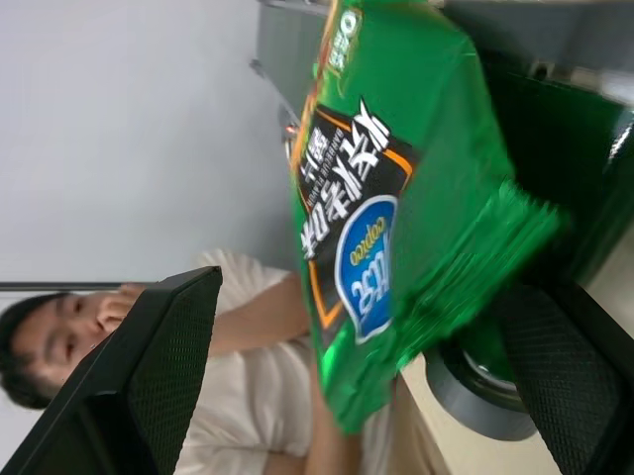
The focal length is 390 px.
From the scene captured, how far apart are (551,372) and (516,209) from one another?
3.3 cm

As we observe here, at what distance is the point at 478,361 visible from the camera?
0.347 feet

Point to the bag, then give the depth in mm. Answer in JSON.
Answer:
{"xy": [397, 198], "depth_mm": 113}

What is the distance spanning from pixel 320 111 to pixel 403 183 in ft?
0.228

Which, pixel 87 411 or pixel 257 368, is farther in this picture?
pixel 257 368

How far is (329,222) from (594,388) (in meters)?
0.106

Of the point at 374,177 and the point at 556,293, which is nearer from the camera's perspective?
the point at 556,293

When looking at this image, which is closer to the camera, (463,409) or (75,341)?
(463,409)

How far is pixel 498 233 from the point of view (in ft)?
0.241

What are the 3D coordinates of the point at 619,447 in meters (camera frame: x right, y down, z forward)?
(0.048, 0.032, 0.060)

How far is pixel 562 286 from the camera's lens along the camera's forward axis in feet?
0.255

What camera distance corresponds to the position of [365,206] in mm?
132

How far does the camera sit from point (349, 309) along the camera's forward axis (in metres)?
0.135

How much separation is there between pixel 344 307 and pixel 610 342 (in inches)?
3.30

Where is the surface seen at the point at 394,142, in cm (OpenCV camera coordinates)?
(2.3, -2.9, 11.5)

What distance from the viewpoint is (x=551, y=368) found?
0.074 m

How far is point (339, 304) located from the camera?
0.143m

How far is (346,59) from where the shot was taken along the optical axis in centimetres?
14.3
